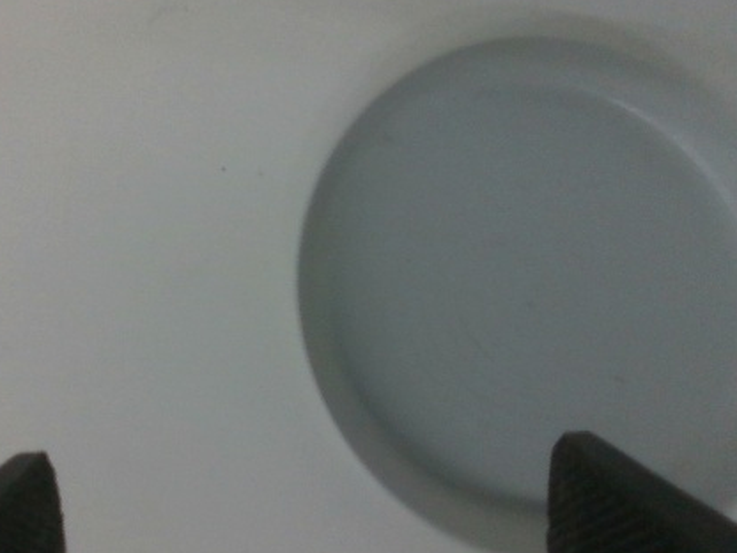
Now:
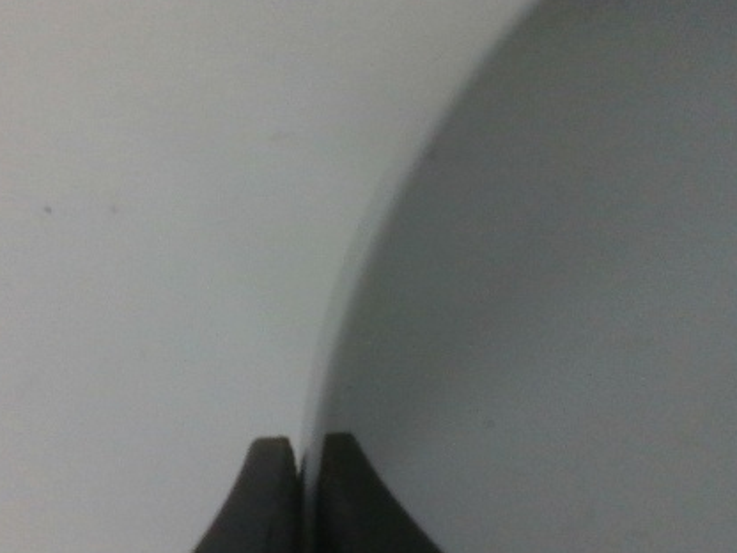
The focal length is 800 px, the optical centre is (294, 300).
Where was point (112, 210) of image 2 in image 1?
[276, 177]
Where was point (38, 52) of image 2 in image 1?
[245, 80]
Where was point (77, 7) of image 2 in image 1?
[272, 57]
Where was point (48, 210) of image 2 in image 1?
[237, 173]
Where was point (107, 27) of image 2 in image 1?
[288, 70]
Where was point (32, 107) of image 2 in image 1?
[237, 111]
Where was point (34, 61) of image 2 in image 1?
[242, 85]
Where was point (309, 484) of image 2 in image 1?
on the gripper
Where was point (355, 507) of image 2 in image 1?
on the gripper
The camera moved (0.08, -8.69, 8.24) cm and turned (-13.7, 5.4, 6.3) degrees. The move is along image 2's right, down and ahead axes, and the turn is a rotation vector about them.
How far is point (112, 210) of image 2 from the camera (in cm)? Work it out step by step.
In image 1: (276, 177)
Lens distortion: small
Without the rotation = (276, 177) rotated by (13.7, -5.4, -6.3) degrees = (170, -25)
Shift in y = -25 − 210 = -235 px
Pixels from centre = -25 − 300 = -325 px
Depth = (focal length × move down − pixels from centre × move ahead) ÷ shift = (800 × (-8.69) − (-325) × 8.24) ÷ (-235) = (-6952 − (-2678)) ÷ (-235) = -4274 ÷ (-235) = 18.2 cm
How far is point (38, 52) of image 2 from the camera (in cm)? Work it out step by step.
In image 1: (245, 80)
Lens distortion: small
Without the rotation = (245, 80) rotated by (13.7, -5.4, -6.3) degrees = (121, -137)
Shift in y = -137 − 52 = -189 px
Pixels from centre = -137 − 300 = -437 px
Depth = (focal length × move down − pixels from centre × move ahead) ÷ shift = (800 × (-8.69) − (-437) × 8.24) ÷ (-189) = (-6952 − (-3600.88)) ÷ (-189) = -3351.12 ÷ (-189) = 17.7 cm
